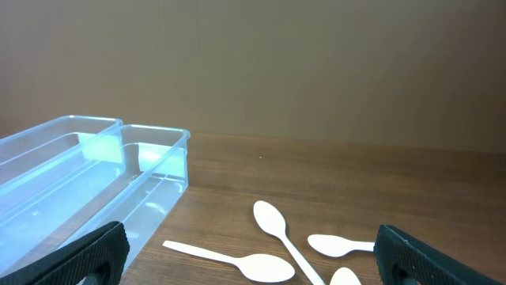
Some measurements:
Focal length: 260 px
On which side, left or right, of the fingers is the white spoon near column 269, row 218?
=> right
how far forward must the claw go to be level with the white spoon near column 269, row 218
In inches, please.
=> 8.5in
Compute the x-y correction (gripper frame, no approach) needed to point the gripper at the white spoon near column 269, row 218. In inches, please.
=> right 1.0in / down 7.1in
